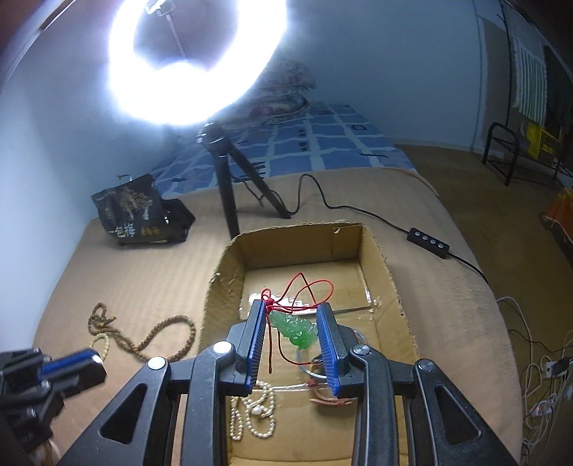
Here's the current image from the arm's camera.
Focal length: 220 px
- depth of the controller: 0.28 m
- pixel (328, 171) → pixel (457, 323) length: 0.41 m
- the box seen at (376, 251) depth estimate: 0.22 m
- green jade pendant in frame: yes
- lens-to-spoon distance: not in the image
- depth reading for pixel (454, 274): 0.24 m
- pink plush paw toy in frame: no
